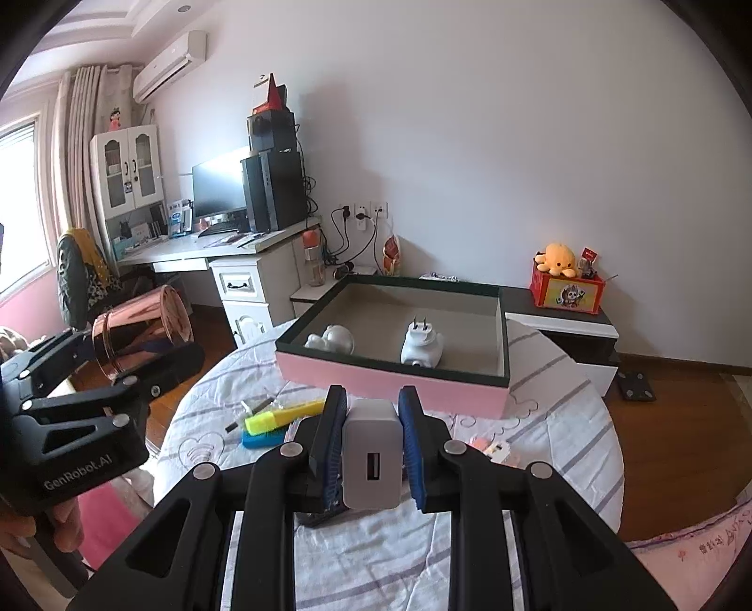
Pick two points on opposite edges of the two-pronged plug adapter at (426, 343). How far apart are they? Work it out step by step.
True size ≈ 4.9 cm
Opposite edges: (404, 339), (443, 347)
Size in the image = √((443 - 404)² + (347 - 339)²) = 40 px
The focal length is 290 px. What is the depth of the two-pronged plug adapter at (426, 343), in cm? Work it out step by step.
Distance = focal length × true size / size in the image = 290 × 4.9 / 40 = 35.5 cm
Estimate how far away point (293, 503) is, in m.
0.062
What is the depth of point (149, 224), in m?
1.778
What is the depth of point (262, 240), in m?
1.057
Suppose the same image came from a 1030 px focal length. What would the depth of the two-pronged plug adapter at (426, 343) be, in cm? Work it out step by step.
Distance = focal length × true size / size in the image = 1030 × 4.9 / 40 = 126.2 cm
